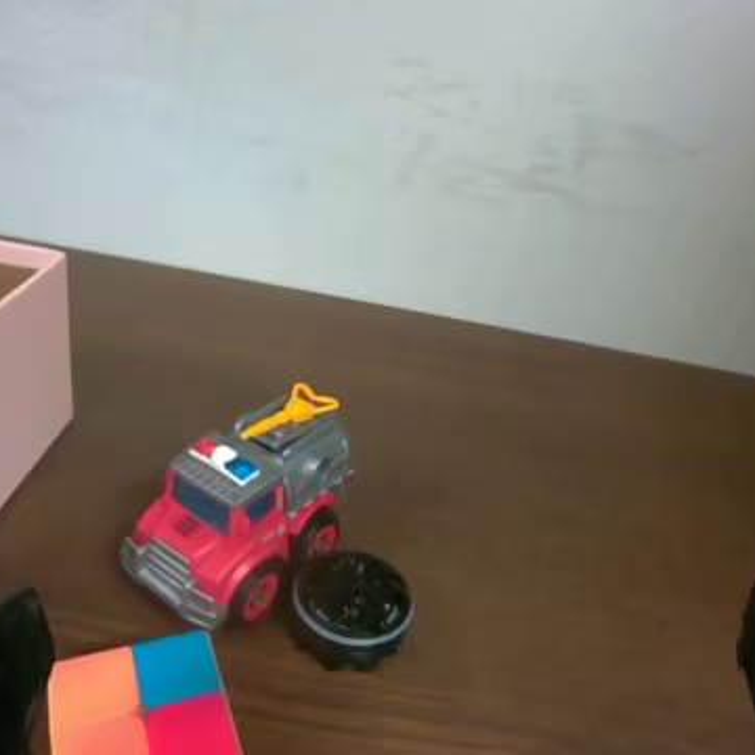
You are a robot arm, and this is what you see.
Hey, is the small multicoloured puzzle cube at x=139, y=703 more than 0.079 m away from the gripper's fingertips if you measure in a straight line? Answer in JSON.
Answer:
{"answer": true}
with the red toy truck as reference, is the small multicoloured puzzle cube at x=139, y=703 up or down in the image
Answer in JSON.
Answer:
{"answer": "down"}
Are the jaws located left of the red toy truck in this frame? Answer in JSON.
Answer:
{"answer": false}
